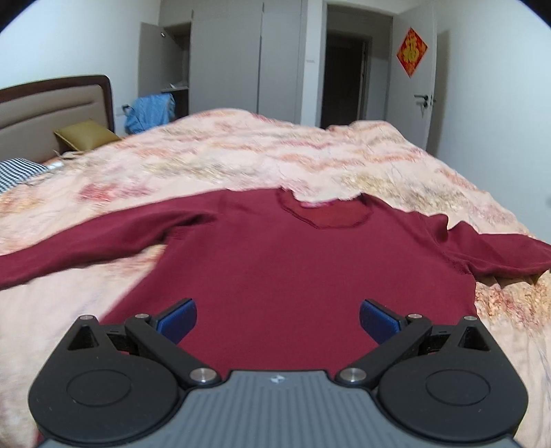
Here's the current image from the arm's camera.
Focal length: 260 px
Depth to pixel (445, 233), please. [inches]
Roughly 14.4 inches.
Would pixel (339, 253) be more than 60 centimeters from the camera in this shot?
No.
